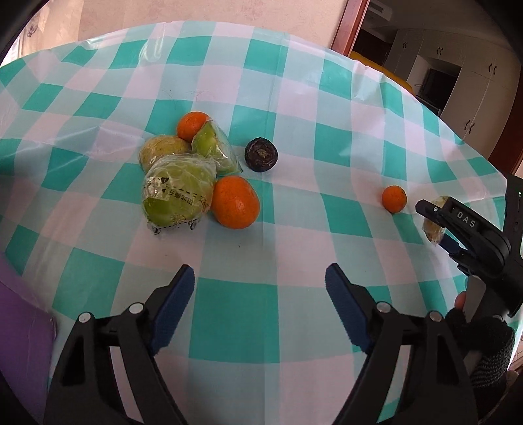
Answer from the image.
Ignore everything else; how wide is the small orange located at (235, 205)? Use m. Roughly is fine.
Close to 0.03 meters.

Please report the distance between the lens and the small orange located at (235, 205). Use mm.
The small orange located at (235, 205) sits about 142 millimeters away.

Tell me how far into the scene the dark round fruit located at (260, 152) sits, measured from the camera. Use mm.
I'd estimate 214 millimeters.

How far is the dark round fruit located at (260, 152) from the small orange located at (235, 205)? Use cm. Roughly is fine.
It comes to 10 centimeters.

